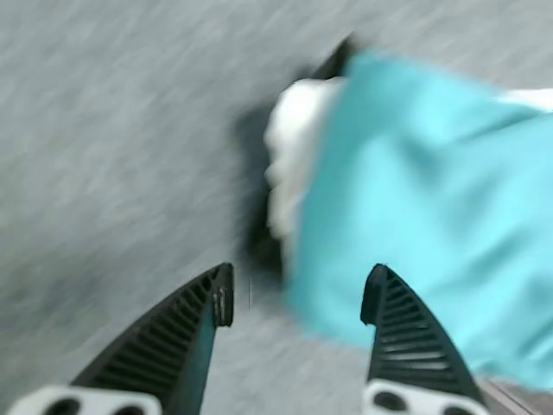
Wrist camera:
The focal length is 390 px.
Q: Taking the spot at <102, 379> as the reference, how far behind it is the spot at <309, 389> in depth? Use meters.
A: It's 0.191 metres farther away.
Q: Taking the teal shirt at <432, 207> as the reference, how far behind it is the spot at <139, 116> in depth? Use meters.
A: It's 0.071 metres farther away.
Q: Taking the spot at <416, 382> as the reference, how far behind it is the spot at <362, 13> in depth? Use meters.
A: It's 0.178 metres farther away.
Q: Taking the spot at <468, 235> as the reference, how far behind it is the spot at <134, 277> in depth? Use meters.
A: It's 0.075 metres farther away.
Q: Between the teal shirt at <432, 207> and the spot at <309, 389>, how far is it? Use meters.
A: About 0.160 metres, straight-line.
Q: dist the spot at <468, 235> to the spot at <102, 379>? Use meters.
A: 0.172 metres
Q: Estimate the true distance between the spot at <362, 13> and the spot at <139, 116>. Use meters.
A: About 0.162 metres, straight-line.
